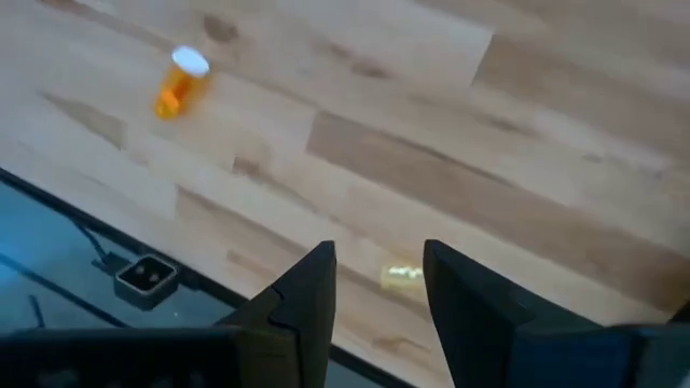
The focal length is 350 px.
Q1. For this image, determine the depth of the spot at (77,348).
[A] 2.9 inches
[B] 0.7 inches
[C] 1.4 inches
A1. C

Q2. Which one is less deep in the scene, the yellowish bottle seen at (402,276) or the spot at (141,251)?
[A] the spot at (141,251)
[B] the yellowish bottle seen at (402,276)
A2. B

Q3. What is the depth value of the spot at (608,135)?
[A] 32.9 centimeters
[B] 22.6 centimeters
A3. B

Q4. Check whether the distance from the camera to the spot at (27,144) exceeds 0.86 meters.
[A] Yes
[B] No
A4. B

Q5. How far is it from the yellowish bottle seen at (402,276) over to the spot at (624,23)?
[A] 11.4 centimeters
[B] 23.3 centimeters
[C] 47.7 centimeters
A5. B

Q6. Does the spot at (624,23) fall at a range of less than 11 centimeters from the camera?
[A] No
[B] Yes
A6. A

